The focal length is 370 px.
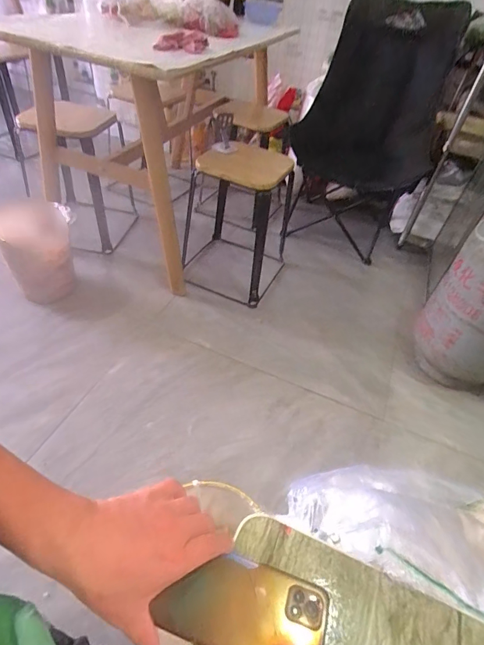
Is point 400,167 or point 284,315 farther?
point 400,167

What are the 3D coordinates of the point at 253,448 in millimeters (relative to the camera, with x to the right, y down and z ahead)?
(31, 345, 1024)

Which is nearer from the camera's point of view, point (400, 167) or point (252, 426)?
point (252, 426)

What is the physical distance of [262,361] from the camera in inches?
47.69

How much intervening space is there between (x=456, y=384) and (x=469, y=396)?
0.06 m

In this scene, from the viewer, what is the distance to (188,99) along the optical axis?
5.055 ft

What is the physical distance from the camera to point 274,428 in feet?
3.51

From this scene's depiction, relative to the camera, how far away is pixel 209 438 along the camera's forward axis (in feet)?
3.36

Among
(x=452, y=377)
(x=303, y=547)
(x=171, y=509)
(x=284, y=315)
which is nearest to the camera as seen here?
(x=171, y=509)

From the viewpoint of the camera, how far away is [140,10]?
3.551ft

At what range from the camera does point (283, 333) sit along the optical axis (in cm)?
130.1

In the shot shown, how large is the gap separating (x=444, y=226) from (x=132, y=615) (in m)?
1.78

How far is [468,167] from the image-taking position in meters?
1.47

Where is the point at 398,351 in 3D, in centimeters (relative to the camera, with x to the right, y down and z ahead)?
(54.3, 10.2, 129.7)

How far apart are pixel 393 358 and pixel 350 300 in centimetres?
31.2

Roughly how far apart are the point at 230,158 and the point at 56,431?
960 mm

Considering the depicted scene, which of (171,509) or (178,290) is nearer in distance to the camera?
(171,509)

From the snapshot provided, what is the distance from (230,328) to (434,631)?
100.4 cm

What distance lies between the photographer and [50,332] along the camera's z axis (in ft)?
3.93

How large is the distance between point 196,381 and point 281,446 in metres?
0.31

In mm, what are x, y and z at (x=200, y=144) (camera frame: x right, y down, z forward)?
(-230, -987, 2072)

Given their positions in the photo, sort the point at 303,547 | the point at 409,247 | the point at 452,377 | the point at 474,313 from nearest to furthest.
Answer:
the point at 303,547 < the point at 474,313 < the point at 452,377 < the point at 409,247

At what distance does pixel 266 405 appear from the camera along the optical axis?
43.91 inches
